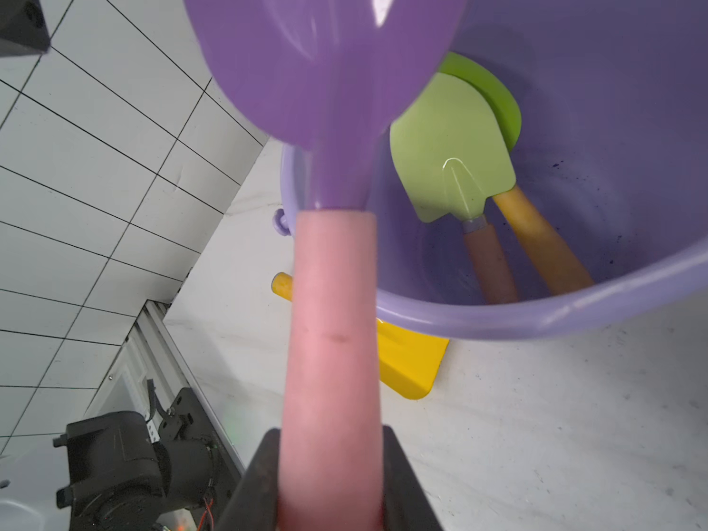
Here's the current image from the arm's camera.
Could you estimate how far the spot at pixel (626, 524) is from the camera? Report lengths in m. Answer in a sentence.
The spot at pixel (626, 524) sits 0.206 m from the camera.
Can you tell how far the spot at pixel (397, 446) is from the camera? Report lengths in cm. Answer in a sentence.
The range from the camera to the spot at pixel (397, 446) is 8.6 cm.
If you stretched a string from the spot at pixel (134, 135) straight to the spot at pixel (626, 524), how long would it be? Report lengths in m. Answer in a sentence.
The distance from the spot at pixel (134, 135) to the spot at pixel (626, 524) is 0.617 m.
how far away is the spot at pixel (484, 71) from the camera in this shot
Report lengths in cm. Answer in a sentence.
Looking through the camera, the spot at pixel (484, 71) is about 21.0 cm away.
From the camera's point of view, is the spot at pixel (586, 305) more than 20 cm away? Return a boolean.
False
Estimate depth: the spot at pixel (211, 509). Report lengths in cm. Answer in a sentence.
From the viewpoint of this photo, the spot at pixel (211, 509) is 33.1 cm away.
